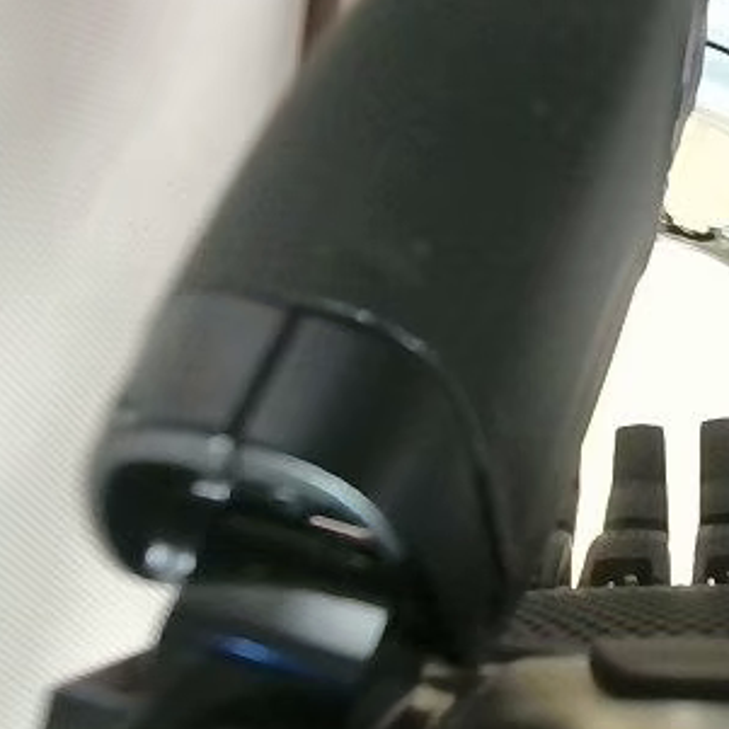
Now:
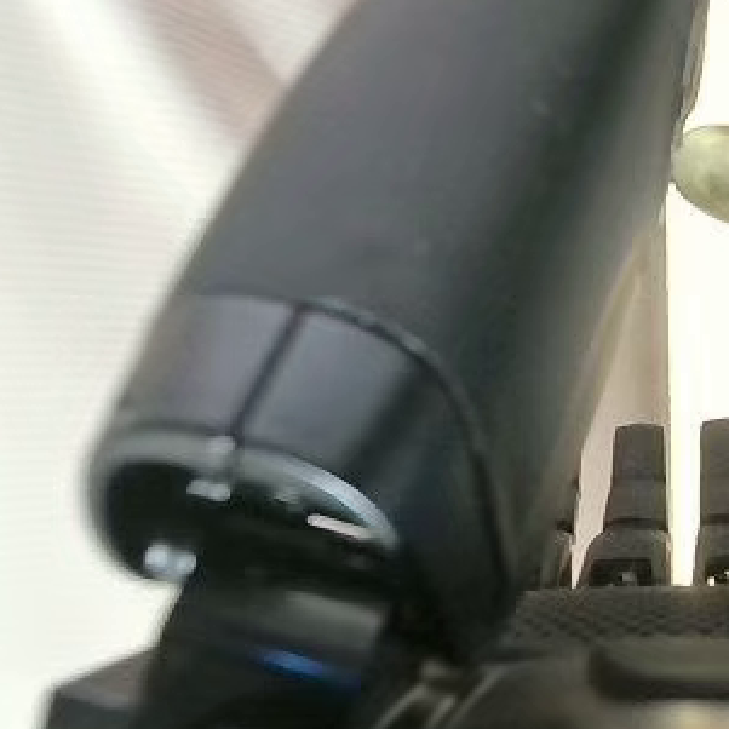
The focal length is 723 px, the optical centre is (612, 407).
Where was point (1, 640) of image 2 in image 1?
out of view
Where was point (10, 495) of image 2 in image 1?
out of view
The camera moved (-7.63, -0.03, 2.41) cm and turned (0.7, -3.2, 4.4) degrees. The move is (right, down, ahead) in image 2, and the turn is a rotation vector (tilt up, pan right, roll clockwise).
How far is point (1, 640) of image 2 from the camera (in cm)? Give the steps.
Same point in image 1: out of view, so can't triangulate
Estimated depth ≈ 29.6 cm
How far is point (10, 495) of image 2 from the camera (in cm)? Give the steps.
Same point in image 1: out of view, so can't triangulate
Estimated depth ≈ 29.2 cm
